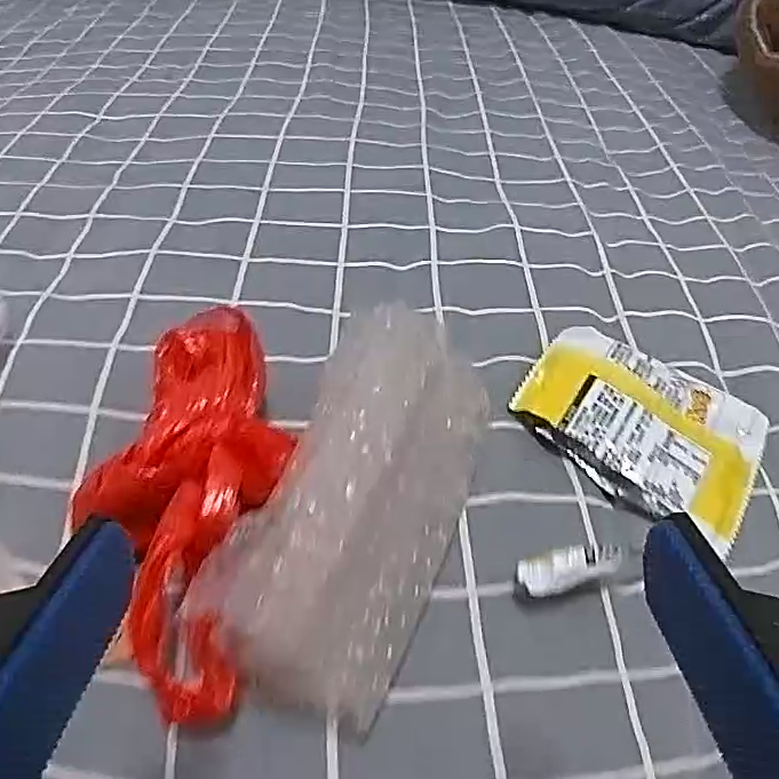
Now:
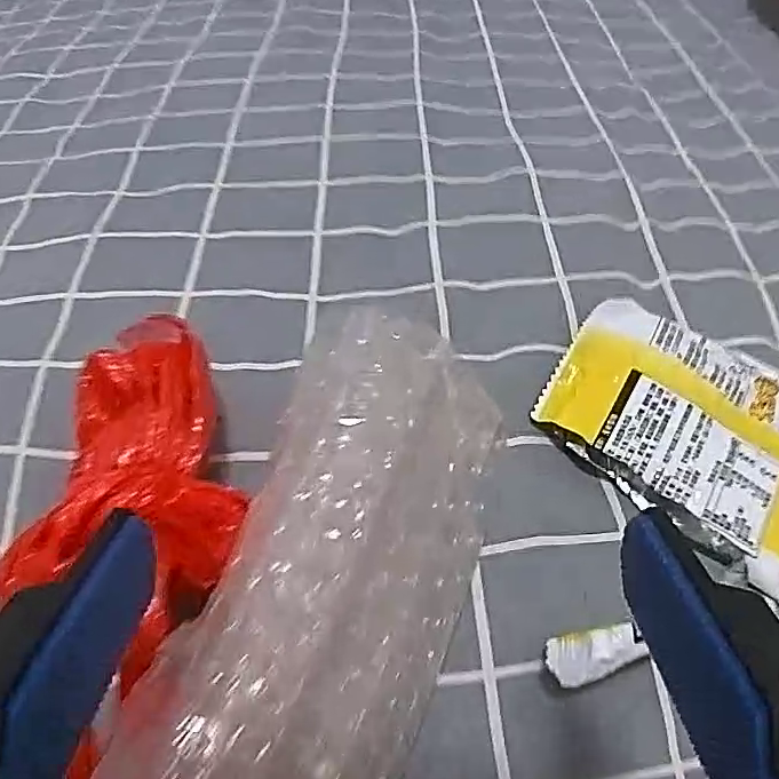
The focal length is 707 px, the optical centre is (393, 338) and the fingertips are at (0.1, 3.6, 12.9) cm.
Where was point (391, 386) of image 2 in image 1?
[407, 371]
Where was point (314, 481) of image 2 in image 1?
[341, 438]
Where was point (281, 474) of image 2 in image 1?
[319, 426]
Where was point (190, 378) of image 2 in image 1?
[248, 354]
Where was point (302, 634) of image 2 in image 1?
[331, 547]
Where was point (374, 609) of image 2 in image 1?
[386, 535]
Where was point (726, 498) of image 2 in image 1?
[663, 473]
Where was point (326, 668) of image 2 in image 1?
[348, 575]
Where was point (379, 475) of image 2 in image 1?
[390, 440]
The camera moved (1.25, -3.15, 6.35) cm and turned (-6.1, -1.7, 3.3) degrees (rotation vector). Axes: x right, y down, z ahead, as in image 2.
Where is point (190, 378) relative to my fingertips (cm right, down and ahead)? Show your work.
Match in image 1: (248, 354)
Lens distortion: small
Without the rotation = (248, 354) rotated by (6.1, 1.7, -3.3) degrees = (268, 286)
Parallax in y = 286 - 378 = -92 px
Pixels from centre = 286 - 338 = -52 px
Depth = (focal length * move down - pixels from centre * move ahead) / parallax = (707 * (-3.15) - (-52) * 6.35) / (-92) = (-2227.05 - (-330.2)) / (-92) = -1896.85 / (-92) = 20.6 cm
Right of the camera ~ -6.1 cm
Down from the camera ~ 1.2 cm
Offset = (right, down, depth) - fingertips = (-6.1, 1.2, 20.6) - (0.1, 3.6, 12.9) = (-6.2, -2.4, 7.7) cm
Is that point where the fingertips would close? no
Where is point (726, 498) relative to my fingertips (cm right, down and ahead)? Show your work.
Match in image 1: (663, 473)
Lens distortion: significant, but it mostly cancels in the depth
Without the rotation = (663, 473) rotated by (6.1, 1.7, -3.3) degrees = (689, 381)
Parallax in y = 381 - 498 = -117 px
Pixels from centre = 381 - 338 = 43 px
Depth = (focal length * move down - pixels from centre * move ahead) / parallax = (707 * (-3.15) - 43 * 6.35) / (-117) = (-2227.05 - 273.05) / (-117) = -2500.1 / (-117) = 21.4 cm
Right of the camera ~ 11.2 cm
Down from the camera ~ 5.4 cm
Offset = (right, down, depth) - fingertips = (11.2, 5.4, 21.4) - (0.1, 3.6, 12.9) = (11.1, 1.8, 8.5) cm
Is that point where the fingertips would close? no
